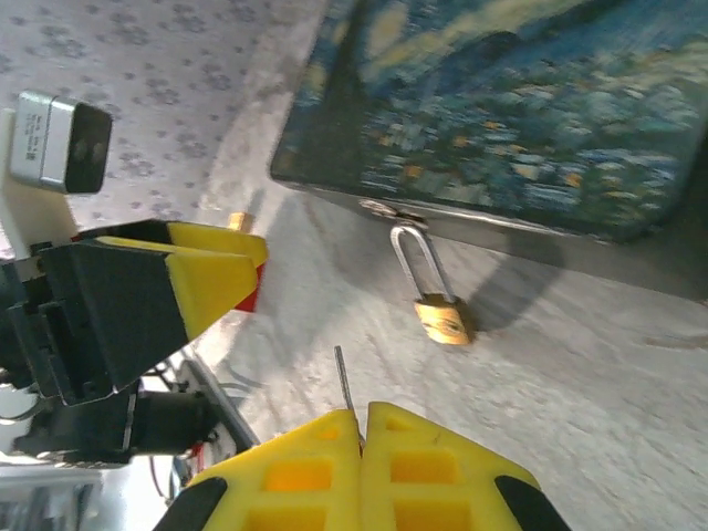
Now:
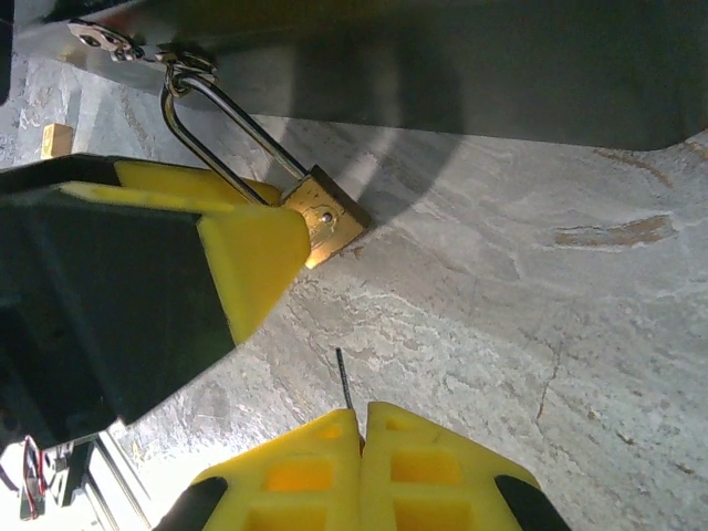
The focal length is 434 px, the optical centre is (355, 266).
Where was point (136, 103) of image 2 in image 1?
[317, 207]
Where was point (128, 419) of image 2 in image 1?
moved
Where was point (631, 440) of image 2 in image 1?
[696, 472]
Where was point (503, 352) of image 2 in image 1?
[609, 410]
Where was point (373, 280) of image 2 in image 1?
[513, 355]
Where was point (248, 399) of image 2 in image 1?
hidden
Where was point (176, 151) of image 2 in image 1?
[352, 246]
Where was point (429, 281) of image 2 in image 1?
[555, 359]
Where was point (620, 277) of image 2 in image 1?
[687, 368]
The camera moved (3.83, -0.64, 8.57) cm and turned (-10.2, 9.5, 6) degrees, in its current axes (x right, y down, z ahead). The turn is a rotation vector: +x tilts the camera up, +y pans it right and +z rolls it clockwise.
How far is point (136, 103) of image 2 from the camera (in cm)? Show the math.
Same point in image 1: (317, 207)
Lens distortion: small
With the camera's turn undone = (317, 207) rotated by (10.2, -9.5, -6) degrees = (229, 131)
Parallax in x = 229 − 136 = 93 px
Pixels from centre = 229 − 355 = -126 px
Depth = (focal length × move right − pixels from centre × move ahead) / parallax = (434 × 3.83 − (-126) × 8.57) / 93 = (1662.22 − (-1079.82)) / 93 = 2742.04 / 93 = 29.5 cm
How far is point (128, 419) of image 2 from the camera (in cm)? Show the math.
Same point in image 1: it moved, so can't triangulate
Depth ≈ 10.7 cm
